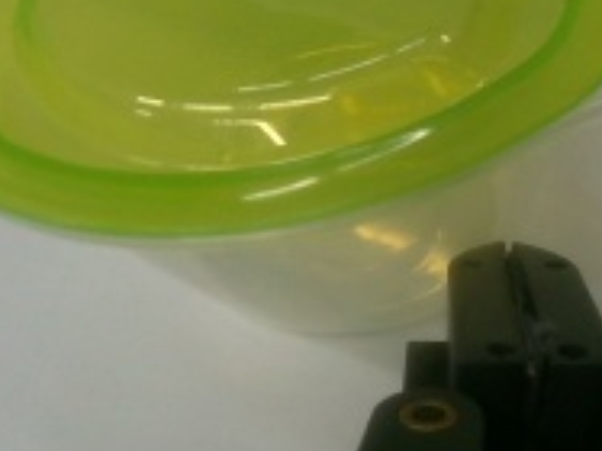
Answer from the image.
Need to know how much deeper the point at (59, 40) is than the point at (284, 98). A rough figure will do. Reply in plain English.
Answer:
Roughly 4 centimeters.
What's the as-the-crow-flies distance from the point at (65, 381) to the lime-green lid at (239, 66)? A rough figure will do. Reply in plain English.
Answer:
They're about 8 centimeters apart.
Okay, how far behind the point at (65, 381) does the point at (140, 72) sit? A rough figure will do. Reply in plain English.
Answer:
4 centimeters more distance.
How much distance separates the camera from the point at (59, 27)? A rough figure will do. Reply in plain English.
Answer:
About 20 centimeters from the camera.
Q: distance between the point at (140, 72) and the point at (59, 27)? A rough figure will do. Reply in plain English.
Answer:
Around 3 centimeters, point to point.
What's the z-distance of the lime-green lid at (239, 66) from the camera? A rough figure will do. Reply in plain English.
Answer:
17 centimeters from the camera.
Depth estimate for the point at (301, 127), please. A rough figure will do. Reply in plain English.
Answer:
About 15 centimeters from the camera.
